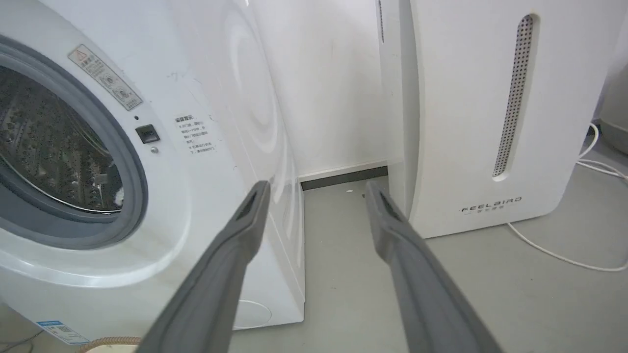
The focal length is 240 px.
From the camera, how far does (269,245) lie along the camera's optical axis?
15.31 inches

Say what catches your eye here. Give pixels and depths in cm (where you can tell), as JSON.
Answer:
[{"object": "white FEELBIRD appliance", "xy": [491, 122], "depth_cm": 44.5}, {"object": "white cable", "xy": [555, 254]}]

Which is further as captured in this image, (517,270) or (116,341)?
(517,270)

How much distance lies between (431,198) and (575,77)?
338mm

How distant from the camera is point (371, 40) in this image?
0.690 m

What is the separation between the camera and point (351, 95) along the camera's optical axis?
77.5cm

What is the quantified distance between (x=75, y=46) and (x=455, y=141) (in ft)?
1.916

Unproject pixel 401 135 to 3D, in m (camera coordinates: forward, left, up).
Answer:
(0.531, -0.197, 0.087)

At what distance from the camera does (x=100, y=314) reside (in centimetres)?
48.1

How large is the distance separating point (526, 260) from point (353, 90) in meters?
0.635

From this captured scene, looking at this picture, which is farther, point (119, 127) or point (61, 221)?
point (61, 221)

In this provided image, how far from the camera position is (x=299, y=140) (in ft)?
2.812

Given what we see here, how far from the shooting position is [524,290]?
48.5 centimetres

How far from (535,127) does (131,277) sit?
0.818 metres

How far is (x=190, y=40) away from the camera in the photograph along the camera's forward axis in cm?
24.8

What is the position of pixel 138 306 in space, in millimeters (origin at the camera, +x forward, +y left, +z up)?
(465, 348, -265)

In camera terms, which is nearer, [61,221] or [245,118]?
[245,118]

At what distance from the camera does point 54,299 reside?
17.88 inches
